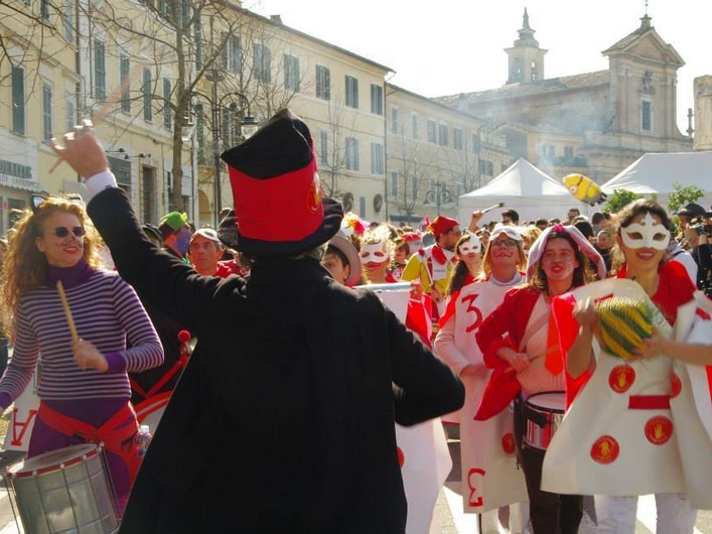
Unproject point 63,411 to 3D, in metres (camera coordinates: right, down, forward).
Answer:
(-1.30, 0.64, 4.50)

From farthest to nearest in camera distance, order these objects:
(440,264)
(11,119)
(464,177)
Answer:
(464,177), (11,119), (440,264)

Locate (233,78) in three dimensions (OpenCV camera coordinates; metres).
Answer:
(-3.74, -5.75, 30.86)

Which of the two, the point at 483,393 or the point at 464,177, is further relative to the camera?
the point at 464,177

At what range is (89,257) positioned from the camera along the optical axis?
16.1ft

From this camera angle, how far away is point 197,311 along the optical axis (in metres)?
2.63

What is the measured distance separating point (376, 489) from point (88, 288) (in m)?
2.55

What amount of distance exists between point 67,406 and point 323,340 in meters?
2.36

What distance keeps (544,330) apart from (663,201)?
2570 centimetres

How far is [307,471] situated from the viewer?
253 centimetres

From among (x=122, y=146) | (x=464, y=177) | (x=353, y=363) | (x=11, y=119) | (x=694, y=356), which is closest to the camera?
(x=353, y=363)

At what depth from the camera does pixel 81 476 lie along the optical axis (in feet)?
12.9

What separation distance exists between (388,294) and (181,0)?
693 inches

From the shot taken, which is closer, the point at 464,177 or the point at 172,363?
the point at 172,363

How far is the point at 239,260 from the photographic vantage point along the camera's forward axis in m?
2.87

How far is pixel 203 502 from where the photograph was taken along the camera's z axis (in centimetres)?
254

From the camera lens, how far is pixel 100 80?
27.8 metres

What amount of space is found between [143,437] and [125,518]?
2083 millimetres

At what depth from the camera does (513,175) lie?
1088 inches

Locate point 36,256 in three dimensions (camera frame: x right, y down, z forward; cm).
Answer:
(-150, -5, 476)

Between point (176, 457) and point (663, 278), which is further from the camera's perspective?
point (663, 278)

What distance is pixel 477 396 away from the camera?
606cm

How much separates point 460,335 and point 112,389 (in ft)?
7.85
